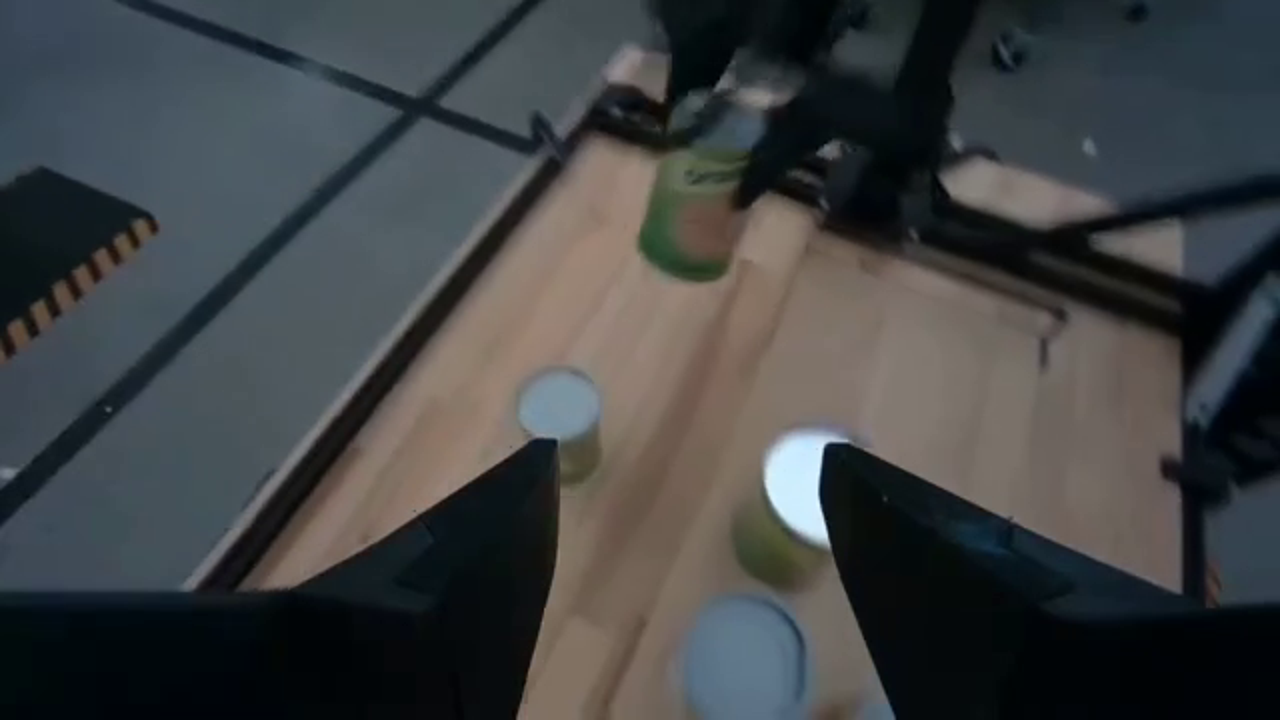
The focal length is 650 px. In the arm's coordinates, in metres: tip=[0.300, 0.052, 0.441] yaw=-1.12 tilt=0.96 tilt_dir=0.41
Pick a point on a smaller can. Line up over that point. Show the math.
Smaller can: at (557, 407)
Going straight down, the gripper lands: below the picture
Offset right in the picture ≈ -0.061 m
Offset up in the picture ≈ 0.224 m
Picture right, in the arm's axes = (cos(yaw), sin(yaw)) = (cos(-1.12), sin(-1.12)) = (0.436, -0.900)
Picture up, in the arm's axes = (-sin(yaw), cos(yaw)) = (0.900, 0.436)
Move = offset right × picture right + offset up × picture up = -0.061 × (0.436, -0.900) + 0.224 × (0.900, 0.436) = (0.175, 0.153) m
New position = tip + move = (0.300, 0.052) + (0.175, 0.153) = (0.475, 0.205) m
Distance to move = √(0.175² + 0.153²) = 0.232 m
Lined up to begin with (within 0.02 m)? 0.232 ≥ 0.02, so no
